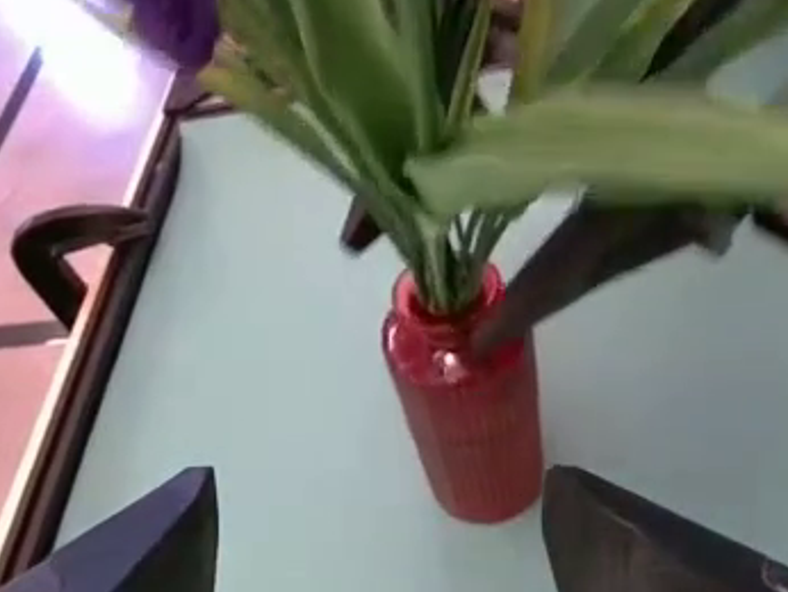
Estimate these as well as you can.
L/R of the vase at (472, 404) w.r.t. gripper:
right
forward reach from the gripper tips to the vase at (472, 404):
0.14 m
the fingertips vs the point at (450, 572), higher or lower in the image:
higher
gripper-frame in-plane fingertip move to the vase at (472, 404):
0.04 m right, 0.04 m down
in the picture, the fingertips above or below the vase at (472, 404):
below
